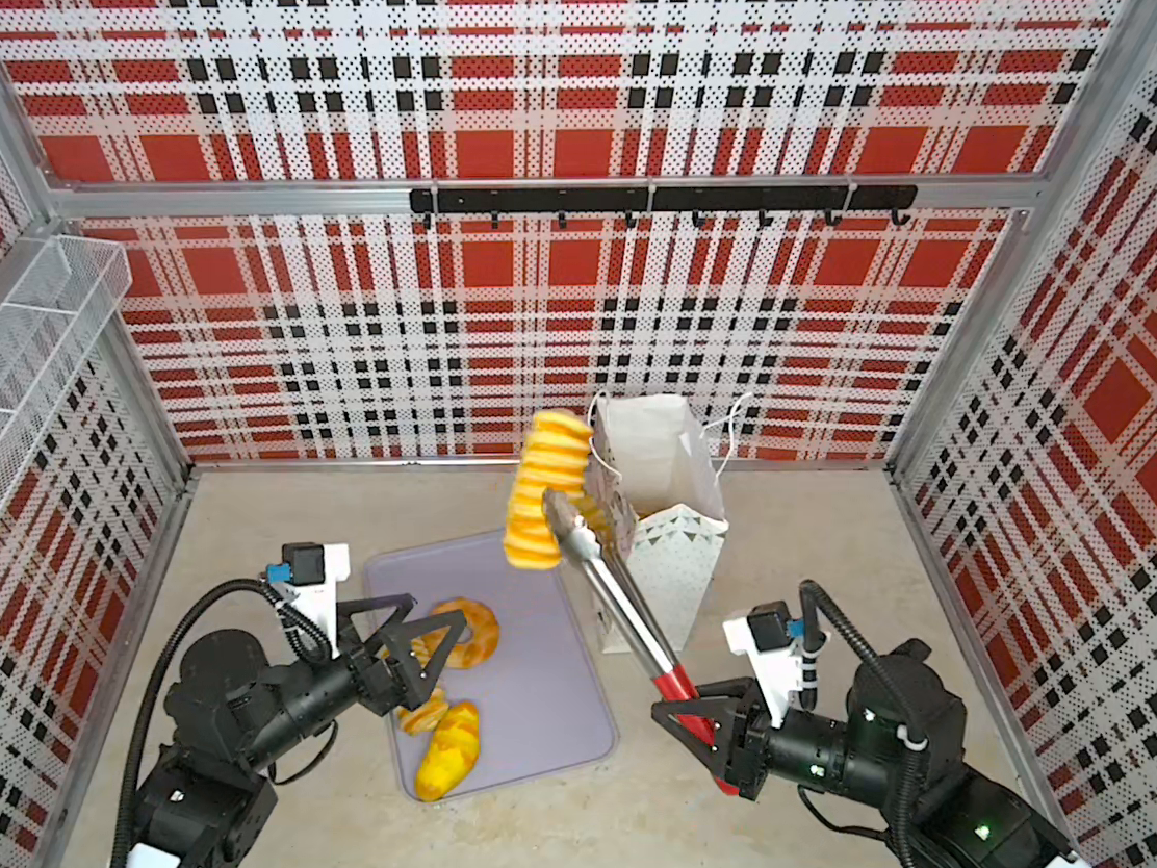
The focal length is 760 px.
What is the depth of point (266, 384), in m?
1.166
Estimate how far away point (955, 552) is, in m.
1.139
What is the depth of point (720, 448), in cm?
127.6
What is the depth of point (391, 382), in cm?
116.8
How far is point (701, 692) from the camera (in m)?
0.657
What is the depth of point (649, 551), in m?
0.864
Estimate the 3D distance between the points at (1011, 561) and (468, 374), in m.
0.797
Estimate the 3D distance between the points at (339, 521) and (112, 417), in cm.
35.1
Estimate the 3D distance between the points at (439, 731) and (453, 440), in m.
0.536
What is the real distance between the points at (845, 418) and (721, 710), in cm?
77.1
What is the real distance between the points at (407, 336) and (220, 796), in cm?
73.6
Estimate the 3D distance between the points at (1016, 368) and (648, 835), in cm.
76.9
